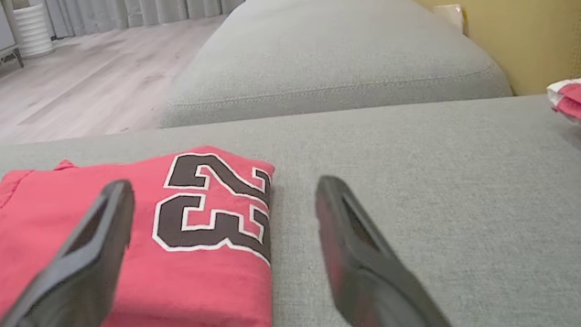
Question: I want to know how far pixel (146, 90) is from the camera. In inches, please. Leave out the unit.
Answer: 79.0

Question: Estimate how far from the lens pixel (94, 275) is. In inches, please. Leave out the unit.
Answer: 3.0

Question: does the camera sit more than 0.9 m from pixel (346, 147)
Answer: no

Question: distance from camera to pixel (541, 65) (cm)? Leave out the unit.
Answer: 67.3

